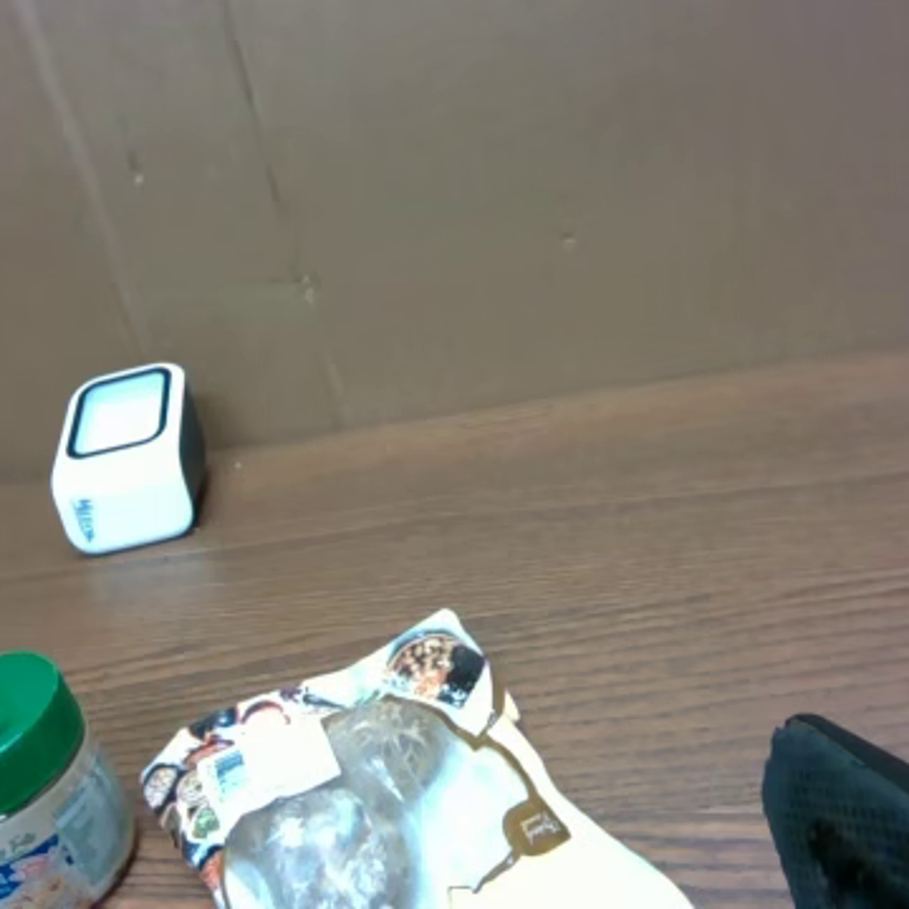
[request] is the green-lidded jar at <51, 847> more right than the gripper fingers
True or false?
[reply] false
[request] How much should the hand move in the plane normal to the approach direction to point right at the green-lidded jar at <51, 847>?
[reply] left 115 mm, down 172 mm
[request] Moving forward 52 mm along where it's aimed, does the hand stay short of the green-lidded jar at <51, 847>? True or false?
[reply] true
